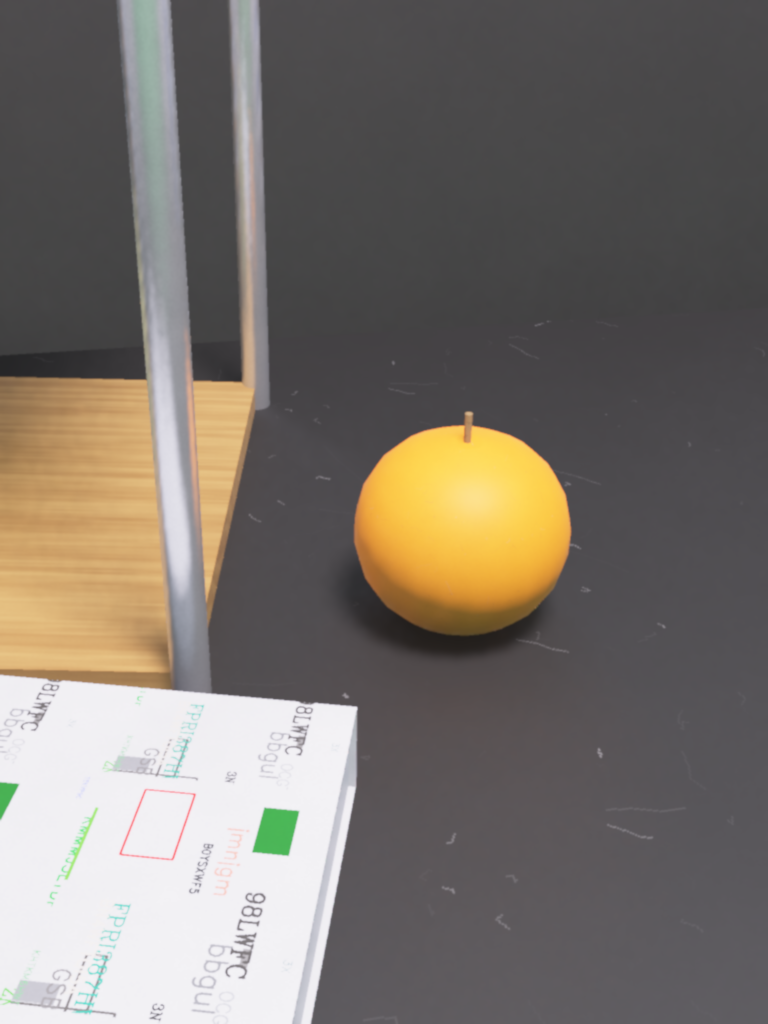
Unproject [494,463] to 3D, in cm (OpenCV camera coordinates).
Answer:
(3.5, -1.6, 41.0)

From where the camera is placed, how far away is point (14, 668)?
0.402m

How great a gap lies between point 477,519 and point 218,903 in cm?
15.2

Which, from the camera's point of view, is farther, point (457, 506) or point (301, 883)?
point (457, 506)

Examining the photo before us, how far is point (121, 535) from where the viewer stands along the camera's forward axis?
47.2 cm

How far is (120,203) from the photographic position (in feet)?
2.787

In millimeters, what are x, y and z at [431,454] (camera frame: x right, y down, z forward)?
(15, -19, 414)

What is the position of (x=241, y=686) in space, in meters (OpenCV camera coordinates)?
(-0.046, 0.057, 0.414)

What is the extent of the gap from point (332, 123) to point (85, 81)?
0.529ft

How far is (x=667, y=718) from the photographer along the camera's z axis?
1.328 ft

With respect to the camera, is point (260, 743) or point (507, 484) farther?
point (507, 484)

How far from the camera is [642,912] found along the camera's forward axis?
13.23 inches

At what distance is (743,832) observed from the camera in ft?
1.188

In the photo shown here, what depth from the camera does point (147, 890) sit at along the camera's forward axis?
0.984 feet

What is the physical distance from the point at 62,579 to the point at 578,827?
198 millimetres

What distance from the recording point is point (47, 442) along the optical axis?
0.534m

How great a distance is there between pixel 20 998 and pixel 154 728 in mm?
90

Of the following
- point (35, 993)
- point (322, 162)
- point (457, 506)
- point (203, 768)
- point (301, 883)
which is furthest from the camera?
point (322, 162)

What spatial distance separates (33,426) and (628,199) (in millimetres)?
534

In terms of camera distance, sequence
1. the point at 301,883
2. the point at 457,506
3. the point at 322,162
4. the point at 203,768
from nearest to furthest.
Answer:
the point at 301,883, the point at 203,768, the point at 457,506, the point at 322,162

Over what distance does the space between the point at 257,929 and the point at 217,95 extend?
0.654 m

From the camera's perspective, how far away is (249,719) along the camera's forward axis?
1.161ft
